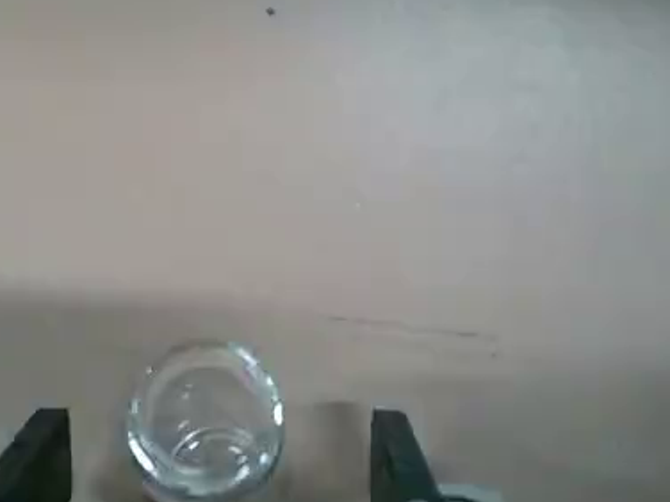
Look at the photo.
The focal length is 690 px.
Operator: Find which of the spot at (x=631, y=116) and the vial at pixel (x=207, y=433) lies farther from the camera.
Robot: spot at (x=631, y=116)
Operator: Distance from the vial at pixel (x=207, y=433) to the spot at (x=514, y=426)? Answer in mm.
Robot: 98
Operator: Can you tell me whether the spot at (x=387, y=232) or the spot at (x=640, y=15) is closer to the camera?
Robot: spot at (x=387, y=232)
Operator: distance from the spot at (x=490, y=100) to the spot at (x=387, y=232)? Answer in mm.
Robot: 62
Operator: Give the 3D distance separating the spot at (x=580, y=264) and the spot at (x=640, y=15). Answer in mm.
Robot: 109
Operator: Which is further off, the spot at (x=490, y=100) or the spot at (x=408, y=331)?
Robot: spot at (x=490, y=100)
